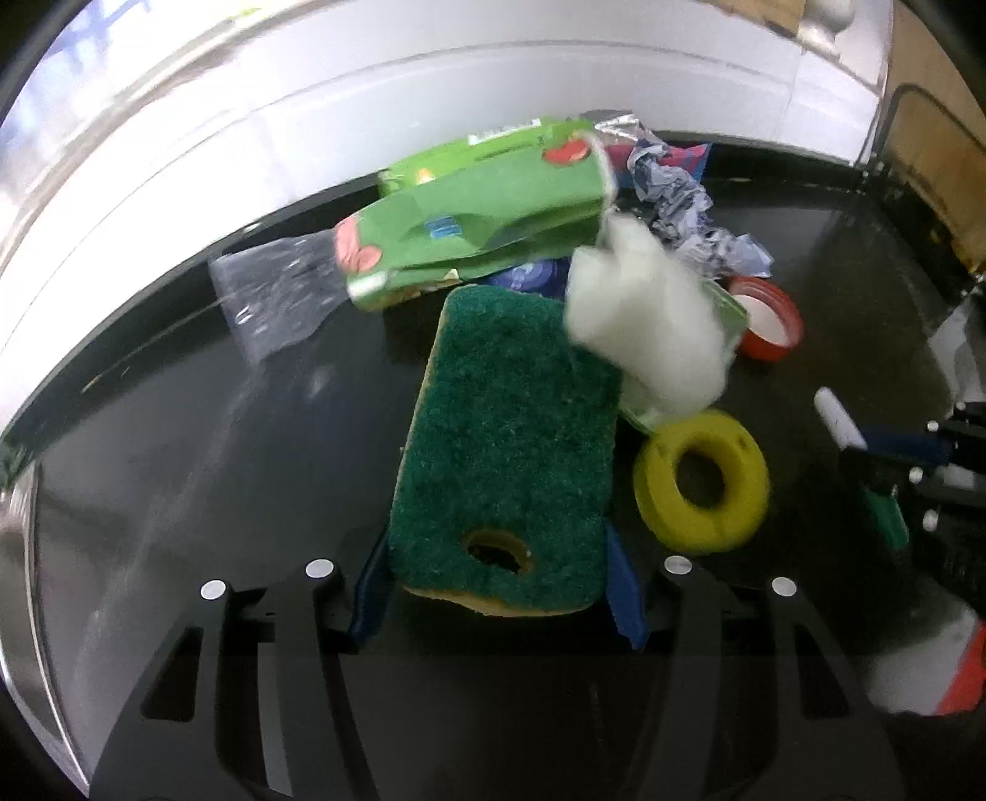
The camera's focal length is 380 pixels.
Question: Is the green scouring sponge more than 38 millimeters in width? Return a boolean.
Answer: true

